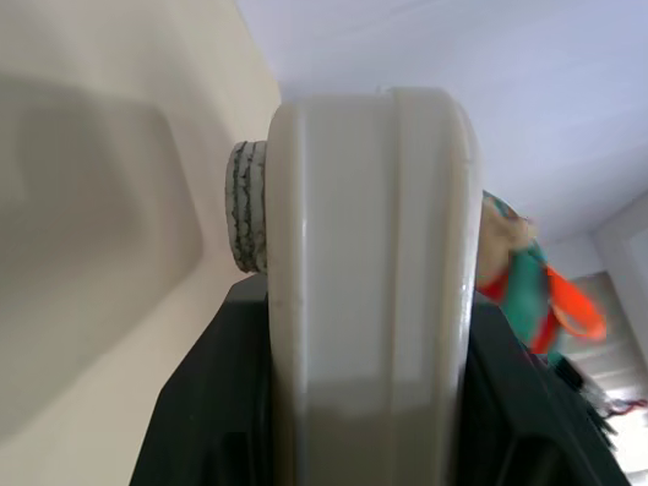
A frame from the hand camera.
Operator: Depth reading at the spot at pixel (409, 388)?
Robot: 2.5 inches
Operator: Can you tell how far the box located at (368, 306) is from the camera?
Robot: 2.5 inches
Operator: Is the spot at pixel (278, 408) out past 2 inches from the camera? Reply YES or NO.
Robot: YES
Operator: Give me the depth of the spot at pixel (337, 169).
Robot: 2.5 inches
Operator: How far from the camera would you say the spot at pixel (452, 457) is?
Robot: 2.5 inches
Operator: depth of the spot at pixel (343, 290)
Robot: 2.5 inches
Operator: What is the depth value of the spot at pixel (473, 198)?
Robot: 2.5 inches
